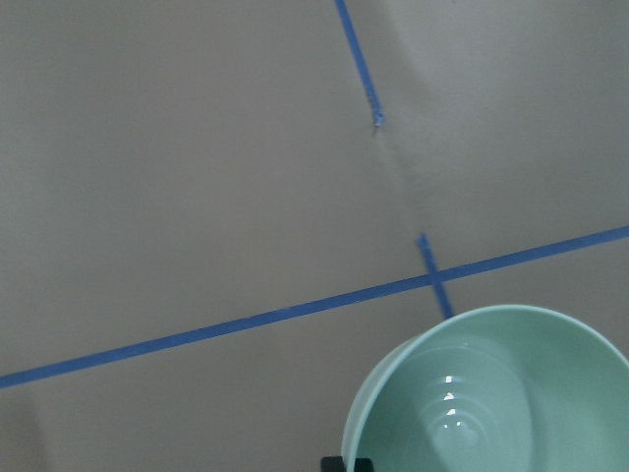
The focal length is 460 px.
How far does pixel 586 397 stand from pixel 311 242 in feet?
0.822

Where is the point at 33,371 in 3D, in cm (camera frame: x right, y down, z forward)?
(-22.9, 10.8, 37.2)

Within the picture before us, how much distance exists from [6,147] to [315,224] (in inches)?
11.92

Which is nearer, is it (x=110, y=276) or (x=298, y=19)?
(x=110, y=276)

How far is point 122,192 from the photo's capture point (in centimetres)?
41.9

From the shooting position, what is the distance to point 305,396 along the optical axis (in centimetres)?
36.9

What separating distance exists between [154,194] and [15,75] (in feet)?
0.653

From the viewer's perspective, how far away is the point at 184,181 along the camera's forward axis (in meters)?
0.423

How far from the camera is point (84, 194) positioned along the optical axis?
418 millimetres

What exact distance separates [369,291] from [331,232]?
62mm

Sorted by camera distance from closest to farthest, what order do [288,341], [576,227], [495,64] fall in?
[288,341] < [576,227] < [495,64]

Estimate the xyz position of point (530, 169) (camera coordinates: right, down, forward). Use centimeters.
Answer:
(20.2, -6.5, 42.9)

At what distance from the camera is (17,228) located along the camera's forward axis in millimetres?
408

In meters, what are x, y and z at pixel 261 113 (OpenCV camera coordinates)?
(-0.051, -0.121, 0.444)

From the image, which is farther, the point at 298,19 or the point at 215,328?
the point at 298,19

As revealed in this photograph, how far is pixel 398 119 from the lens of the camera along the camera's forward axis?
1.452ft

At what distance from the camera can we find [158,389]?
36.9 cm

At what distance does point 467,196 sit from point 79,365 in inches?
14.37

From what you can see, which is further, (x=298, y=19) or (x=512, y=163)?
(x=298, y=19)

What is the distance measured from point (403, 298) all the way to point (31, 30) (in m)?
0.461

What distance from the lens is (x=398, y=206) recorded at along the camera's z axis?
16.41 inches

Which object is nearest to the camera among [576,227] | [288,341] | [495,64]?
[288,341]

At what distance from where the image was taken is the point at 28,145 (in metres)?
0.432
